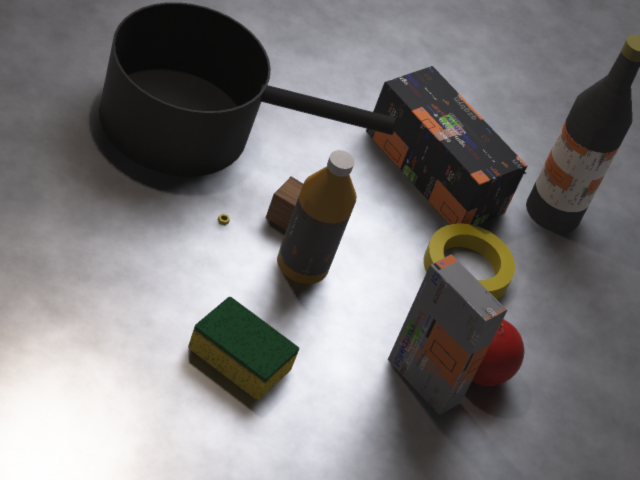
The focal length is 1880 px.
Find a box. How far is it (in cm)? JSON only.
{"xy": [446, 334], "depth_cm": 213.1}
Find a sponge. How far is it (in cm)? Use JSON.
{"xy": [243, 347], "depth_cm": 213.2}
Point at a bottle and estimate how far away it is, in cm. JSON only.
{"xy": [319, 221], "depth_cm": 220.2}
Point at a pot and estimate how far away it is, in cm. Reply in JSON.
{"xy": [200, 78], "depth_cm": 247.5}
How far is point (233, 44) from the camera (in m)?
2.418
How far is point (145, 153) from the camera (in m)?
2.327
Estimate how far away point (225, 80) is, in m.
2.457
